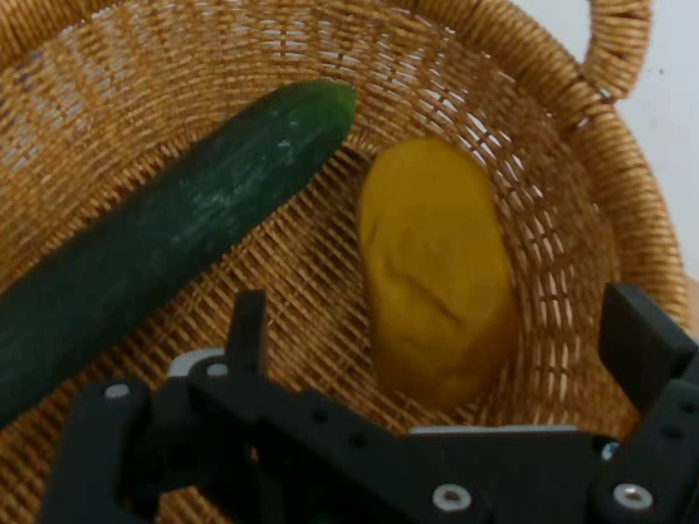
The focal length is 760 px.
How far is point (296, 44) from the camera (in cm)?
31.1
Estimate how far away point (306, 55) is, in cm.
31.4
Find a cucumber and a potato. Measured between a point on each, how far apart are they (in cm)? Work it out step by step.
Cucumber: at (132, 262), depth ≈ 25.9 cm
Potato: at (434, 267), depth ≈ 23.7 cm
Difference across the image ≈ 9.9 cm
Depth difference = 25.9 - 23.7 = 2.2 cm
Total distance = sqrt(difference across the image^2 + depth difference^2) = sqrt(9.9^2 + 2.2^2) = 10.1 cm
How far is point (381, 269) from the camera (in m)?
0.24
